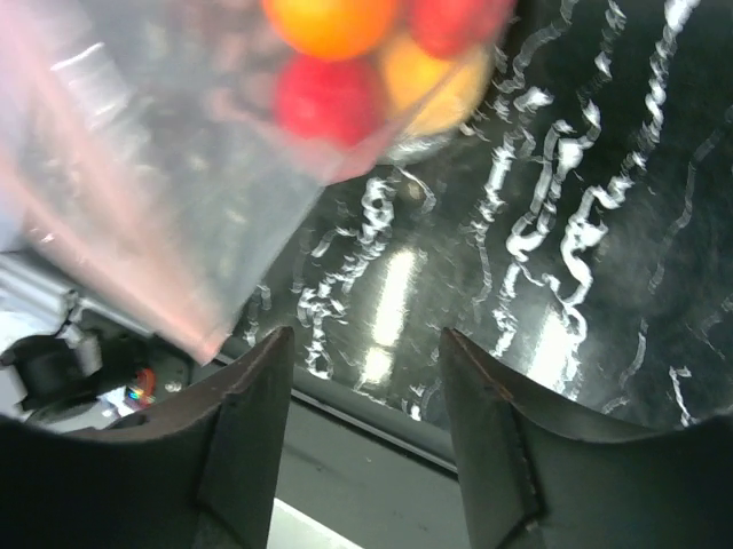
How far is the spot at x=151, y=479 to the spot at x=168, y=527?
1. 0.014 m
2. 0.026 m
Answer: 1
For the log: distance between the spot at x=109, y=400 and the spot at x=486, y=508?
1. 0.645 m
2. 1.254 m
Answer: 1
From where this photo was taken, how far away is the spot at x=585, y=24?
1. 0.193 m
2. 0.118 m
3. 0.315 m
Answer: 3
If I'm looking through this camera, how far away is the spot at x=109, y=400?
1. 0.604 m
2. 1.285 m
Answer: 1
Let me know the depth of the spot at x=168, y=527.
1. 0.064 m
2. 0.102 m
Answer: 1
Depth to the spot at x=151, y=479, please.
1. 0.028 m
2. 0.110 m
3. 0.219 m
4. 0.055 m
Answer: 4
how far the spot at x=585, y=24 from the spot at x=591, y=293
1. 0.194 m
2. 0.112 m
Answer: 1
